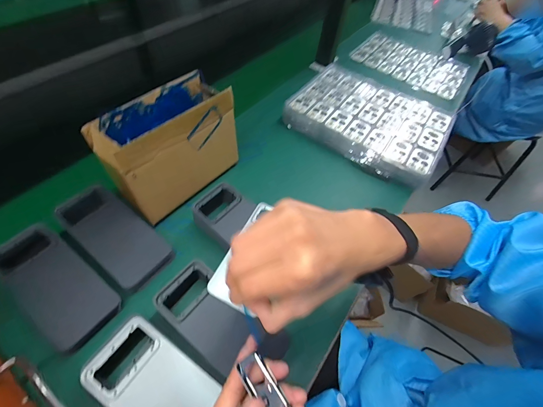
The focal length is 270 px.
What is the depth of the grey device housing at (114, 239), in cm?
37.5
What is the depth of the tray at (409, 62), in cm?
80.1
